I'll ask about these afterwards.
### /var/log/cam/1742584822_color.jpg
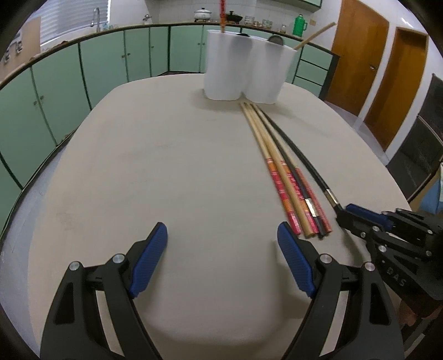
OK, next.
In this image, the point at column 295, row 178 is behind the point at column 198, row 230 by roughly 0.043 m.
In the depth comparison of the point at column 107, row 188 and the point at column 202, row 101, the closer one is the point at column 107, row 188.
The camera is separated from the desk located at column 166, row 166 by 0.161 m.
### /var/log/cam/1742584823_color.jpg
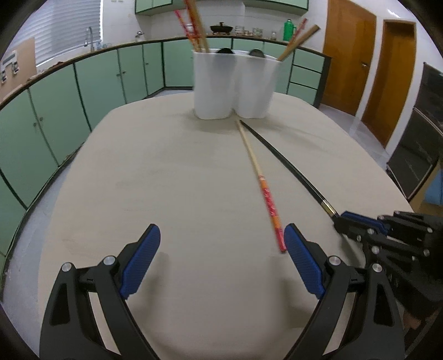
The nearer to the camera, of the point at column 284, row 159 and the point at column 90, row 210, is the point at column 90, row 210.
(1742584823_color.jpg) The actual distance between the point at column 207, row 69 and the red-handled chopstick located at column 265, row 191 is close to 0.191 m.
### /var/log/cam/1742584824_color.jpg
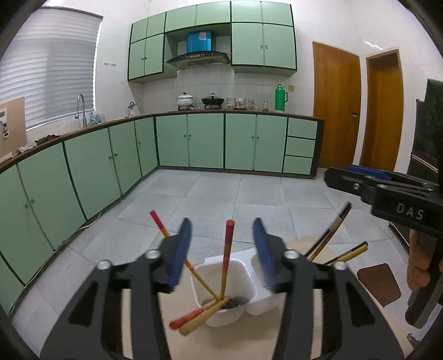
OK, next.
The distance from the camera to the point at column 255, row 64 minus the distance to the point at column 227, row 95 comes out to -0.627 m.
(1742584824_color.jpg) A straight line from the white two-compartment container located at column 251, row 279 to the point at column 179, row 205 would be 1.361 m long.
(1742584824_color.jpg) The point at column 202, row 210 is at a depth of 1.406 m.
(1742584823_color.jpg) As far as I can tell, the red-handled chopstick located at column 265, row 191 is 0.175 m from the camera.
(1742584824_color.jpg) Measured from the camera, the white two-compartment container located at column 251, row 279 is 0.182 m away.
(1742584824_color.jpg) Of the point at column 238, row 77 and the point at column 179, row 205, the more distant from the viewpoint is the point at column 238, row 77.
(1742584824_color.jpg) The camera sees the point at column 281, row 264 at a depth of 0.071 m.
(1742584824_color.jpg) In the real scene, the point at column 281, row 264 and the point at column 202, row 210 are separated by 1.364 m, point to point.
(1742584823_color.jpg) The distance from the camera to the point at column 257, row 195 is 0.173 m.
